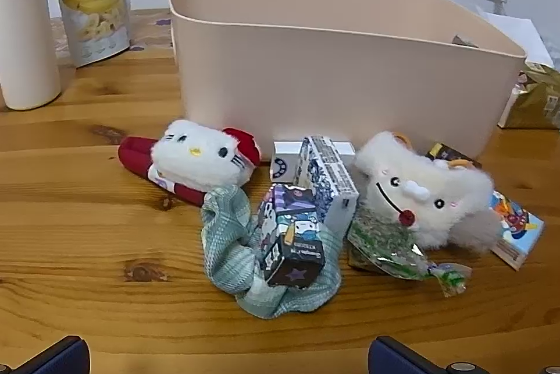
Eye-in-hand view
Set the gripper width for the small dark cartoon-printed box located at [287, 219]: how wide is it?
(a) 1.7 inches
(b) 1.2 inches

b

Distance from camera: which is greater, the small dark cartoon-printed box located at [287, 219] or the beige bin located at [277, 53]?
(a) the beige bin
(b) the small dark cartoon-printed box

a

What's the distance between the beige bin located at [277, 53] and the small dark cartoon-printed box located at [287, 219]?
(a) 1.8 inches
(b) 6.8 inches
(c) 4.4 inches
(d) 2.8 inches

c

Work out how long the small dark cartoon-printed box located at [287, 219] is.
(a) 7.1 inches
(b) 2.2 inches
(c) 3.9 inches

b

